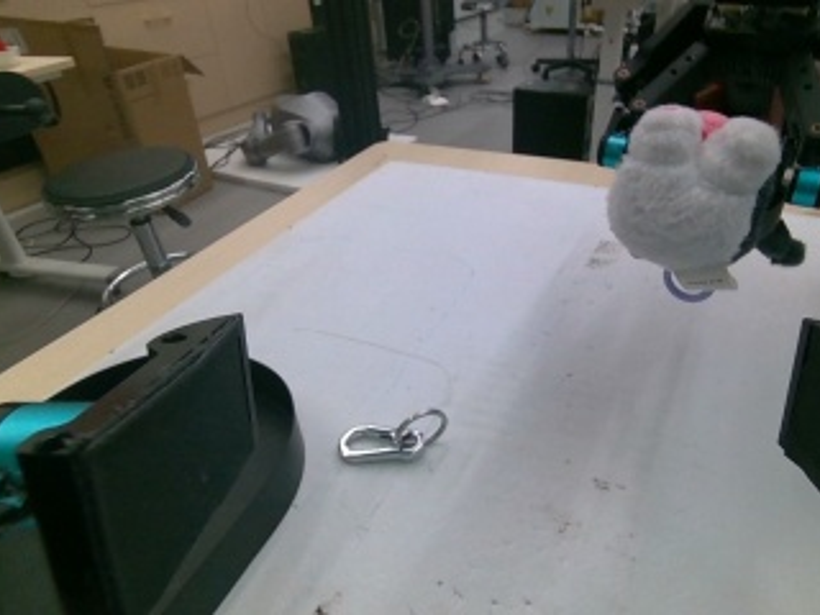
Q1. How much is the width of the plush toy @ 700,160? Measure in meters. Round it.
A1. about 0.05m

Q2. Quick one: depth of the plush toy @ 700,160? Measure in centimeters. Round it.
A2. about 19cm

